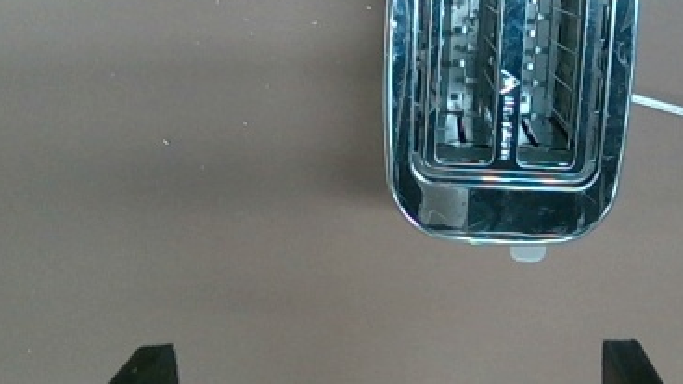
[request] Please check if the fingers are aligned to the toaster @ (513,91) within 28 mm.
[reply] no
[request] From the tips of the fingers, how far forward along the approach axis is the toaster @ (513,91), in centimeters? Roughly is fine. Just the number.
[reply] 29
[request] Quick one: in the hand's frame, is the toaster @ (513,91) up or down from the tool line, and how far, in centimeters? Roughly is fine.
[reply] up: 3
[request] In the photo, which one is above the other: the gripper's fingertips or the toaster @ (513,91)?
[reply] the toaster @ (513,91)
